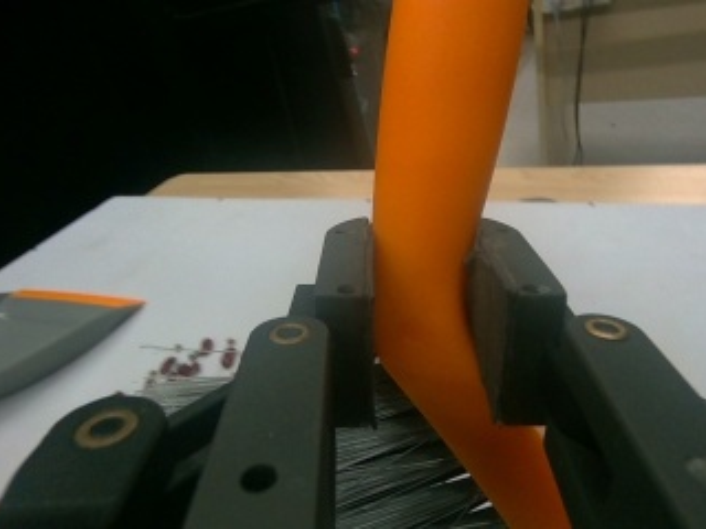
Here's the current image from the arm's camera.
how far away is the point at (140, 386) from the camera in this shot The depth is 33.4 cm.
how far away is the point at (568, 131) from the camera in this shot The depth is 143.5 cm.
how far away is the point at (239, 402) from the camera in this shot The depth is 6.0 cm.
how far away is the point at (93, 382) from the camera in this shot The depth is 35.3 cm.
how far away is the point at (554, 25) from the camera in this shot The depth is 129.9 cm.
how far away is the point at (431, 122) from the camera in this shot The depth is 8.6 cm.
